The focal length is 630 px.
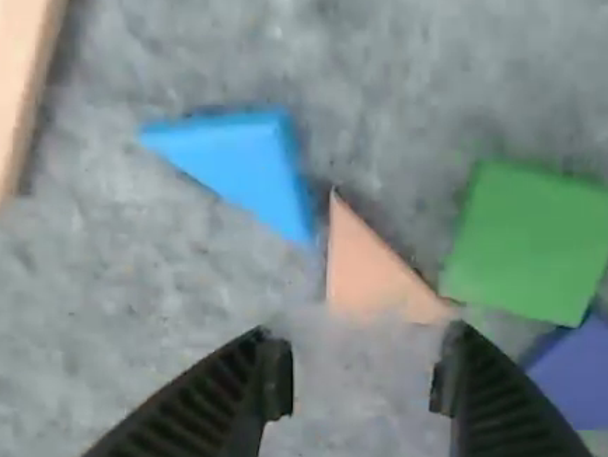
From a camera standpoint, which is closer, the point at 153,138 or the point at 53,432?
the point at 153,138

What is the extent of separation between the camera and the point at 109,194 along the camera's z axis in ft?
0.522

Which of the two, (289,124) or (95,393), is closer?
(289,124)

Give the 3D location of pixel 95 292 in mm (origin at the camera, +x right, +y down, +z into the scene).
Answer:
(-55, 17, 171)

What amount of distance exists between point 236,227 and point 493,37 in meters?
0.075

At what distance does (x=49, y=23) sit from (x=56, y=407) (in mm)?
109

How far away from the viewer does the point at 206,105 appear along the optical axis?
148 mm

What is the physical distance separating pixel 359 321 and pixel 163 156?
0.066 metres

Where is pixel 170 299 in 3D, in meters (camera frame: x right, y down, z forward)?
(-0.036, 0.019, 0.170)

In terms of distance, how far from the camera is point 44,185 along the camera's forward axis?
16.0 centimetres

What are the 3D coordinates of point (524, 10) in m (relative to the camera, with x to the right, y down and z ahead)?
(0.047, -0.046, 0.133)

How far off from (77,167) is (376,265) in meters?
0.076

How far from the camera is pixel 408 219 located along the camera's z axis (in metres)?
0.155

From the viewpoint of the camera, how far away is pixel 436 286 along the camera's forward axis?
16.1 cm

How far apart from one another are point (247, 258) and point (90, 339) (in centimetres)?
5.2

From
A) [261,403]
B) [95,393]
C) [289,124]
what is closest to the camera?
[261,403]

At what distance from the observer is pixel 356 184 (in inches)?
6.00

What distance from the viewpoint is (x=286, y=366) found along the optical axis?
11.8 cm

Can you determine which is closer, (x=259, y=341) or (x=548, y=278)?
(x=259, y=341)

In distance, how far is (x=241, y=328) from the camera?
17.2 cm

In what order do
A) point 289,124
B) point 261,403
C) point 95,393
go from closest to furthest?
1. point 261,403
2. point 289,124
3. point 95,393

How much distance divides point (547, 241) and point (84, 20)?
115 mm

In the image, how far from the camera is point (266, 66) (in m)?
0.143
